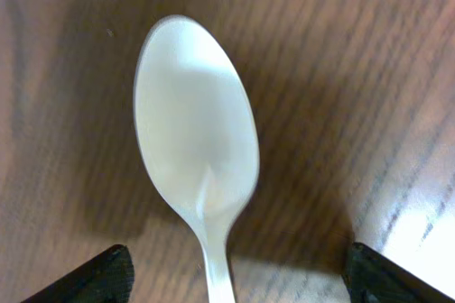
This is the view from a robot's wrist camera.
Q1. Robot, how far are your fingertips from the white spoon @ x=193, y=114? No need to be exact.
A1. around 0.05 m

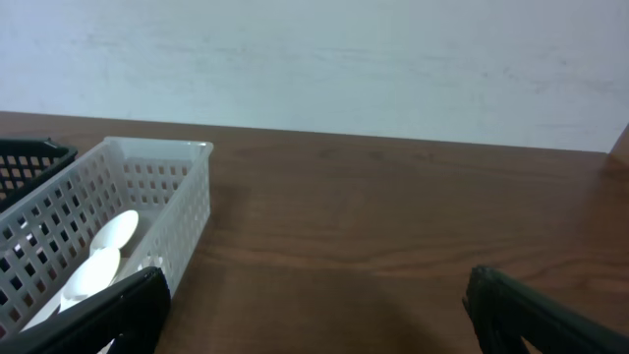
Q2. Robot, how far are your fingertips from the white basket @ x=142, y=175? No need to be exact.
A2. around 0.32 m

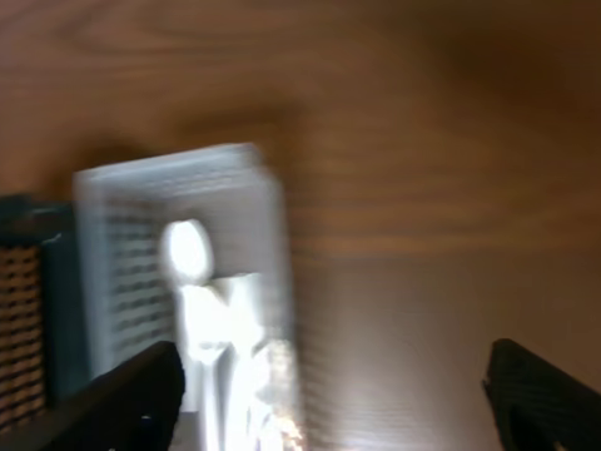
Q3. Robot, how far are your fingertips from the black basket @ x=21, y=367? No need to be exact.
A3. around 0.37 m

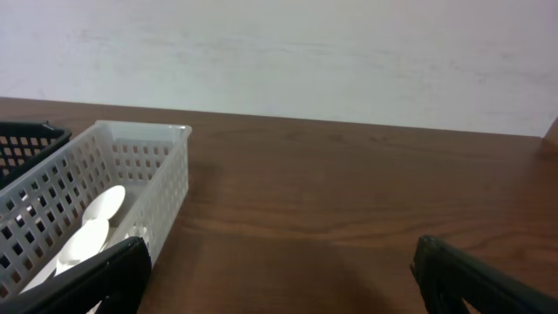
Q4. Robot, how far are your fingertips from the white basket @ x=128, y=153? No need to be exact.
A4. around 0.32 m

